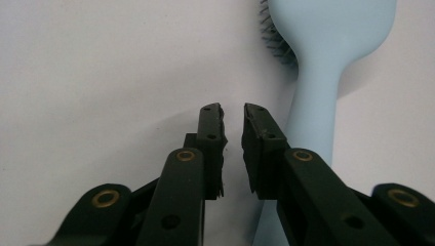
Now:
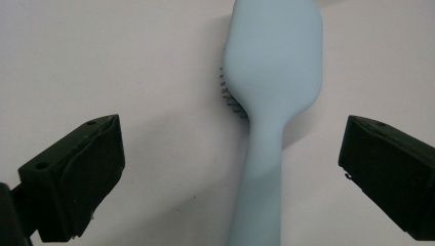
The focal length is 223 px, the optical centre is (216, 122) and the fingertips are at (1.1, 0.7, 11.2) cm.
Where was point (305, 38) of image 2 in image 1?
out of view
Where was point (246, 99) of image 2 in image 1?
[296, 38]
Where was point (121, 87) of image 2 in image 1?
[144, 21]
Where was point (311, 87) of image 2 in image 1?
[379, 26]
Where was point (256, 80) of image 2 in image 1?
[312, 13]
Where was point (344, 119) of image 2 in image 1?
[404, 72]
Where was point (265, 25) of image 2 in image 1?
out of view
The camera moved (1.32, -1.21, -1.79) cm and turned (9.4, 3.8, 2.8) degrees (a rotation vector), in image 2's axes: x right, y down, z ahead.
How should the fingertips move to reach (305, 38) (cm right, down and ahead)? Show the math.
Match in image 1: out of view, so can't triangulate
Depth by eye ≈ 16.1 cm
Right of the camera = (x - centre x) · depth / focal length = (305 - 216) · 16.1 / 223 = 6.4 cm
Down from the camera = (y - centre y) · depth / focal length = (38 - 122) · 16.1 / 223 = -6.1 cm
Offset = (right, down, depth) - fingertips = (6.4, -6.1, 16.1) - (1.1, 0.7, 11.2) = (5.3, -6.8, 4.9) cm
Between the fingers? no
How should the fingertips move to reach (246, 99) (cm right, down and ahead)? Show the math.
Match in image 1: (296, 38)
Lens distortion: small
Without the rotation = (296, 38) rotated by (-9.4, -3.8, -2.8) degrees = (273, 76)
Parallax in x = 273 - 246 = 27 px
Pixels from centre = 273 - 216 = 57 px
Depth = (focal length · move right - pixels from centre · move ahead) / parallax = (223 · 1.32 - 57 · (-1.79)) / 27 = (294.36 - (-102.03)) / 27 = 396.39 / 27 = 14.7 cm
Right of the camera = (x - centre x) · depth / focal length = (246 - 216) · 14.7 / 223 = 2.0 cm
Down from the camera = (y - centre y) · depth / focal length = (99 - 122) · 14.7 / 223 = -1.5 cm
Offset = (right, down, depth) - fingertips = (2.0, -1.5, 14.7) - (1.1, 0.7, 11.2) = (0.9, -2.2, 3.5) cm
Between the fingers? no
